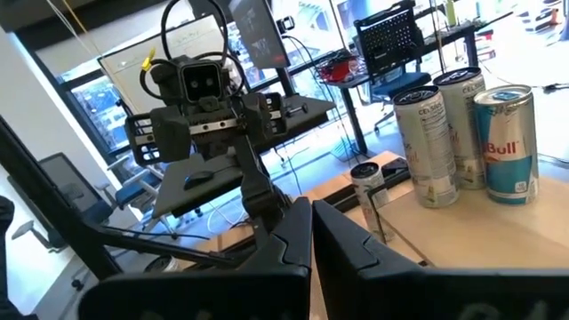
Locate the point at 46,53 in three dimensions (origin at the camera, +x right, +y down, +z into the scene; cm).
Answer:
(-244.1, -105.9, 285.4)

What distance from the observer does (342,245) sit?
68 millimetres

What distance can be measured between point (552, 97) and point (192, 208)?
302.1 centimetres

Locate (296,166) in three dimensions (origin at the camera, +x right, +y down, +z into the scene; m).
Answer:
(0.068, 0.076, 3.131)

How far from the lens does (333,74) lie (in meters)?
2.752

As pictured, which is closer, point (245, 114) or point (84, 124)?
point (245, 114)

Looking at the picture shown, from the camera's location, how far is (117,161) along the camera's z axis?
121.98 inches

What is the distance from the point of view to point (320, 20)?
3405 mm

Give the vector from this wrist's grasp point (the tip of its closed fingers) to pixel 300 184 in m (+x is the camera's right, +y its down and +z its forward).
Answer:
(0.082, 0.215, 2.616)

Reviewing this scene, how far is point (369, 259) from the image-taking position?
6.2cm

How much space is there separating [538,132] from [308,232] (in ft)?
8.969

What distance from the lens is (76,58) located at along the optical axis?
293.3 centimetres

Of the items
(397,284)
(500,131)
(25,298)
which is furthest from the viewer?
(25,298)

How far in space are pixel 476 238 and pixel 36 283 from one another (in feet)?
11.961

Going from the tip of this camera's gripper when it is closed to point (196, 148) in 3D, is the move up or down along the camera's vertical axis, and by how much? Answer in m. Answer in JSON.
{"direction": "up", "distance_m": 0.033}

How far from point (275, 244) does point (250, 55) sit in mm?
1435

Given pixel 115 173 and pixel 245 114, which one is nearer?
pixel 245 114

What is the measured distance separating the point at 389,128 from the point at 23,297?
379.0cm

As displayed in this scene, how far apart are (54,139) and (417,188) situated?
3556mm

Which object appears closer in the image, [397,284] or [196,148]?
[397,284]

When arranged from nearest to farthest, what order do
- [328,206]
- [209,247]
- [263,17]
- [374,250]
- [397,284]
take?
1. [397,284]
2. [374,250]
3. [328,206]
4. [209,247]
5. [263,17]

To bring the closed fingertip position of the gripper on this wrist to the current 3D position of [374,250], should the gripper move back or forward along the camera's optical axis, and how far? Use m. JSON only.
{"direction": "back", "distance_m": 0.043}

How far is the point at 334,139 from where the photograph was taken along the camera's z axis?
338.6 cm

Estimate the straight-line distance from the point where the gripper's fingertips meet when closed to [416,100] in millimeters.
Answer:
280

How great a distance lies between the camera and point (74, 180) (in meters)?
2.719

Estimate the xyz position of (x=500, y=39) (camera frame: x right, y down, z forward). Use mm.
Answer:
(2671, -1524, 3617)

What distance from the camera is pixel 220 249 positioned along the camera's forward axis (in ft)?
2.525
